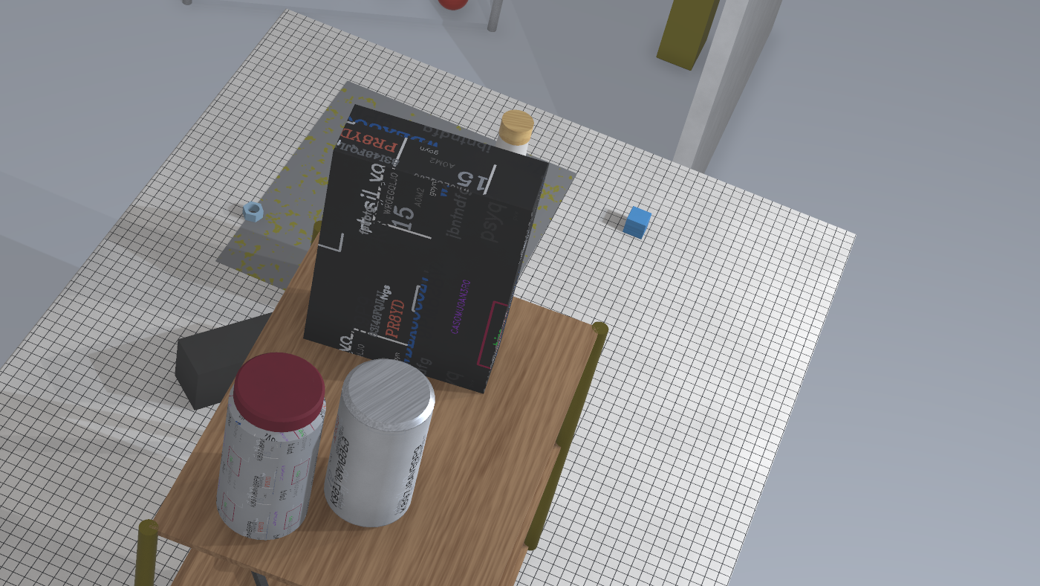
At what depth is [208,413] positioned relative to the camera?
73.87 inches

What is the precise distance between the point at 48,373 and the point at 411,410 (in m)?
0.634

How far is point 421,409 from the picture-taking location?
136.6cm

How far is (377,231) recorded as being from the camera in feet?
4.750

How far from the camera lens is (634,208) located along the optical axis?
2150mm

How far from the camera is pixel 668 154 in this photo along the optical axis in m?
3.650

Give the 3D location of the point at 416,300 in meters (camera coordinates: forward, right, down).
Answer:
(1.489, -0.079, 0.005)

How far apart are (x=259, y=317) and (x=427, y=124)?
408 millimetres

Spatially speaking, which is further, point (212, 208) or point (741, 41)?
point (741, 41)

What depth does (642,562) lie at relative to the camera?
185.3cm

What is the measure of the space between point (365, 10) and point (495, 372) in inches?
90.02

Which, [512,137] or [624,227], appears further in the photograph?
[624,227]

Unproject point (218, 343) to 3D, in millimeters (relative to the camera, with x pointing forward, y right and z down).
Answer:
(1868, -289, 49)

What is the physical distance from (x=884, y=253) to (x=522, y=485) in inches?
86.51

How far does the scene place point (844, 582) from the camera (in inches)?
119.86

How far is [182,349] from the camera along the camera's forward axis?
185.8cm

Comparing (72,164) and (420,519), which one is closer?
(420,519)
